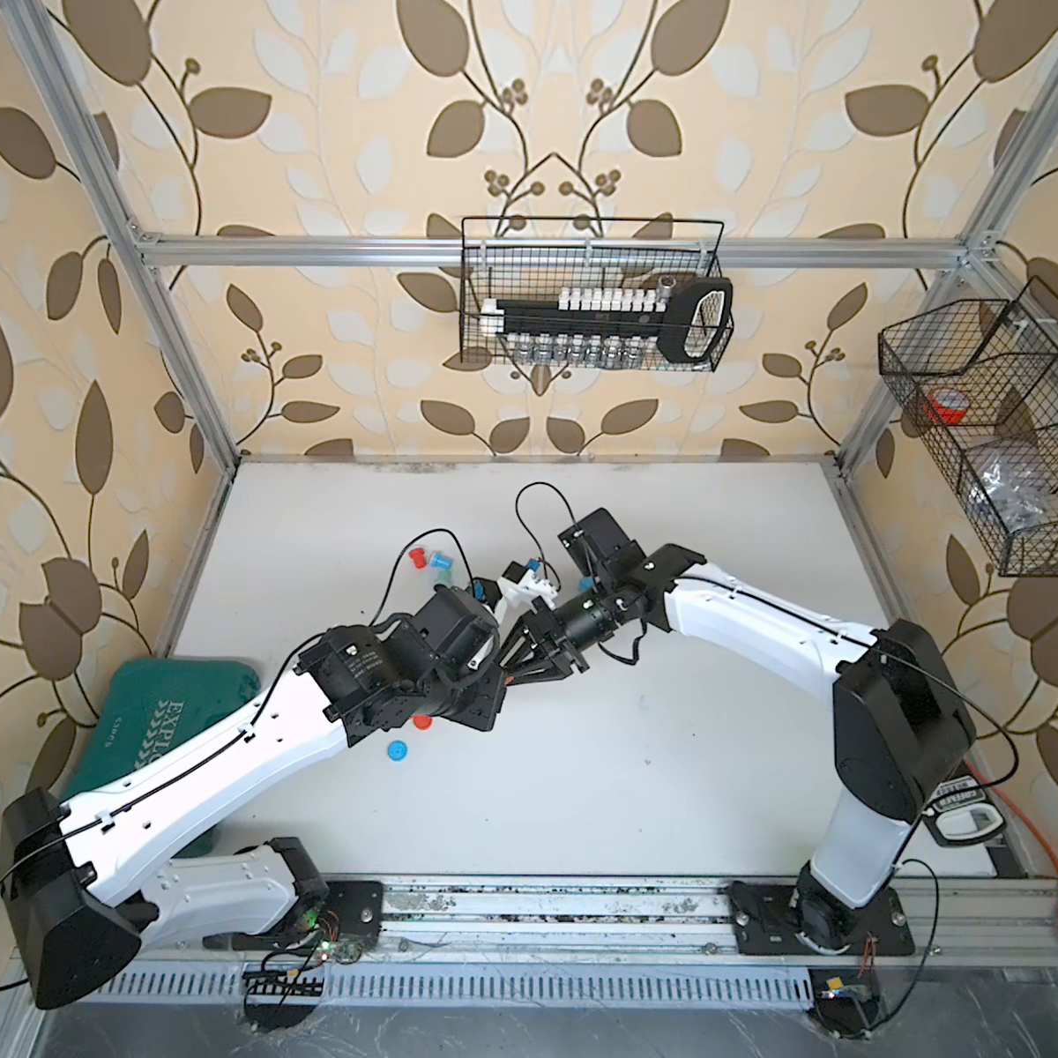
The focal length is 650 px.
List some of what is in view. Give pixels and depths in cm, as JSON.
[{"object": "socket rail tool black", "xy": [685, 317], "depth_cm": 84.6}]
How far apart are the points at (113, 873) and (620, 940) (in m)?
0.58
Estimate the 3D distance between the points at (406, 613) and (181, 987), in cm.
53.5
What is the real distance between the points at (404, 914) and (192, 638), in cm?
53.0
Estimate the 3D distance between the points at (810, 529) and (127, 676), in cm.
115.0
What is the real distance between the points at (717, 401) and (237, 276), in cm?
82.4
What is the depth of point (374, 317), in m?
1.03
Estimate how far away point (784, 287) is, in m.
0.99
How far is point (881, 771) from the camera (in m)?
0.48
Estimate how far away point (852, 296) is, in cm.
99.8
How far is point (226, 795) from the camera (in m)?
0.44
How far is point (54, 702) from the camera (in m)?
0.81
